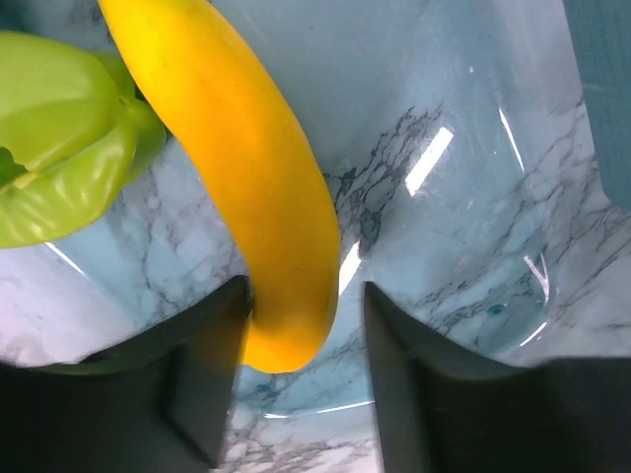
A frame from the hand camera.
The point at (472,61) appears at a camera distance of 12.3 cm.
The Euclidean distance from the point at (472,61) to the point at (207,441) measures 13.5 cm.
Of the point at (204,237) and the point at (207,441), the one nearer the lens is the point at (207,441).
